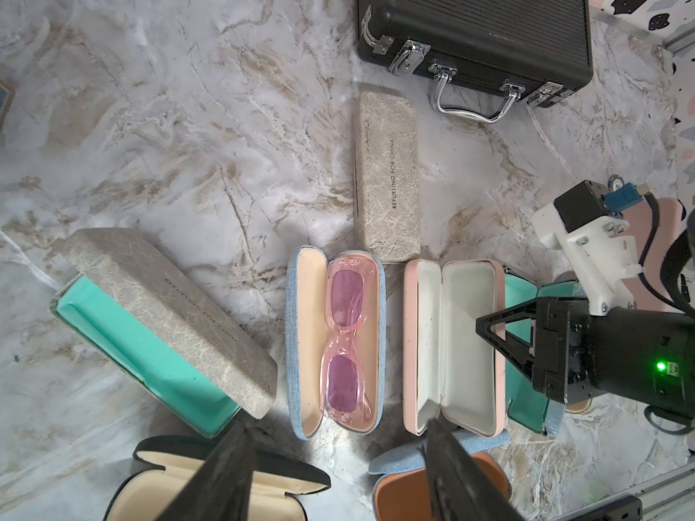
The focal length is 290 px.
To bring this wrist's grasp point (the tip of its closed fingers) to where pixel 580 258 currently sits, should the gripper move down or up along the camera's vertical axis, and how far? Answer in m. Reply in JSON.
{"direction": "up", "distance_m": 0.055}

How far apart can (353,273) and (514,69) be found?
288 millimetres

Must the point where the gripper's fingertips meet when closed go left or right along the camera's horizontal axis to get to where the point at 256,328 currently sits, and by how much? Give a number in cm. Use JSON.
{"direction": "left", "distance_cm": 8.5}

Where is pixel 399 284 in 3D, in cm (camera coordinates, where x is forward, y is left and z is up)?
(33.0, -5.7, -2.6)

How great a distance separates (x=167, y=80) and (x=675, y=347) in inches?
16.06

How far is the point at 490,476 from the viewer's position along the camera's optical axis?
32.6cm

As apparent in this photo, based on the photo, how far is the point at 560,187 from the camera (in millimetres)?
435

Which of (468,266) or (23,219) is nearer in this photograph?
(23,219)

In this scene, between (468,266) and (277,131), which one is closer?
(277,131)

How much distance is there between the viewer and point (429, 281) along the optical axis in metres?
0.317

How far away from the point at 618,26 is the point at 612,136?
17.7 cm

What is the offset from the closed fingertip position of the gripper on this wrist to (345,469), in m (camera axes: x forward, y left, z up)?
(0.204, 0.000, -0.150)

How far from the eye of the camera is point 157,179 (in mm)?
254

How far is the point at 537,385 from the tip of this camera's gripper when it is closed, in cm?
18.8

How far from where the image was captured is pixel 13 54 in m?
0.224

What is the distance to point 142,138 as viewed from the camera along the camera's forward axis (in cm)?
25.1

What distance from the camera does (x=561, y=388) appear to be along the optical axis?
0.197 m

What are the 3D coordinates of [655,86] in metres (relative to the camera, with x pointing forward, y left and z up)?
(0.534, -0.532, 0.282)

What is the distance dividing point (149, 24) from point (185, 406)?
1.027 ft

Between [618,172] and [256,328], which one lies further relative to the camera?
[618,172]

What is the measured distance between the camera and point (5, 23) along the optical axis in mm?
224

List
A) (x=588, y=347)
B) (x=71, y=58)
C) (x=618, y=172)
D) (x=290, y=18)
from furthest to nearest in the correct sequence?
(x=618, y=172)
(x=290, y=18)
(x=71, y=58)
(x=588, y=347)

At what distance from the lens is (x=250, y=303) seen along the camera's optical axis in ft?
0.902

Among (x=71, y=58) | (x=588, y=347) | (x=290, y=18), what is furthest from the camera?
(x=290, y=18)

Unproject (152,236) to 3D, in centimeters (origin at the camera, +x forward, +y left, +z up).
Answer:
(24.9, 16.9, 1.9)

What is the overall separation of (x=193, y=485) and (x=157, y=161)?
263 millimetres

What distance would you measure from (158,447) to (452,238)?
34.0 cm
